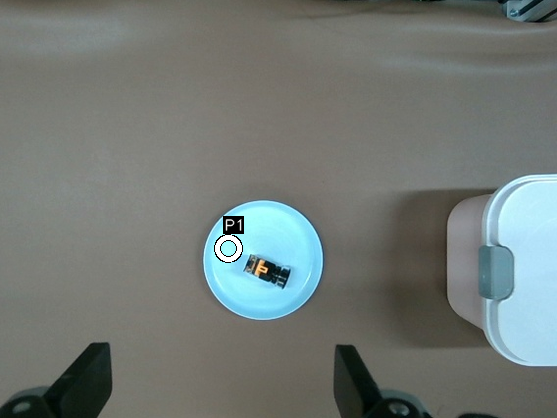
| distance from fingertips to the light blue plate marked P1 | 441 mm |
